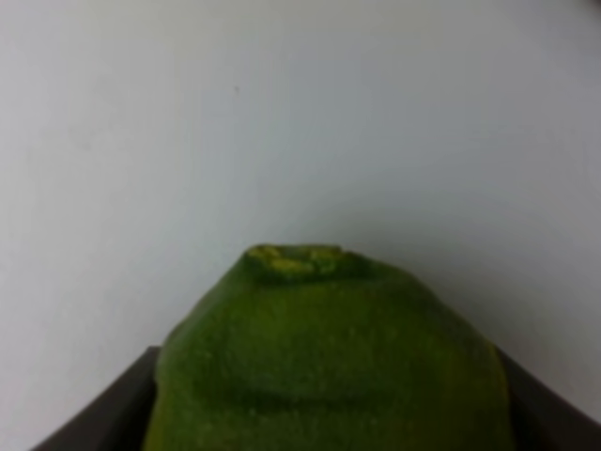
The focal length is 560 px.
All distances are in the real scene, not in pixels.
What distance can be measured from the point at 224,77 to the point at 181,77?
0.010 m

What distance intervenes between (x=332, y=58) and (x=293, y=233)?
43mm

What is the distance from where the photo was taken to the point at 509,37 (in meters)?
0.140

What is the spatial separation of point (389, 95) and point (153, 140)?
0.189 feet

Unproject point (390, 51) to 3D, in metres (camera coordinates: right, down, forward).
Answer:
(0.022, -0.043, 0.137)

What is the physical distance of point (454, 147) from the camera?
0.136 m

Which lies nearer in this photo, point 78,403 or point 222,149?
point 78,403

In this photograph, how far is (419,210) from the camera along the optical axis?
0.447ft

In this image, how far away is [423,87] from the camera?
0.137 meters

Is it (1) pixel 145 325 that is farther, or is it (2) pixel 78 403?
(1) pixel 145 325

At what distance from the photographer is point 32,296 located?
0.139m

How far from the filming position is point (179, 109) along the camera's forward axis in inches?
5.38

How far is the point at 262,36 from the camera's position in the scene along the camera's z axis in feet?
0.450

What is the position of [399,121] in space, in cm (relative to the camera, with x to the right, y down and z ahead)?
(2.4, -2.6, 13.6)

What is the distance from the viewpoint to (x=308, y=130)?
0.136 meters

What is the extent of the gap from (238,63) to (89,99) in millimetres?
37
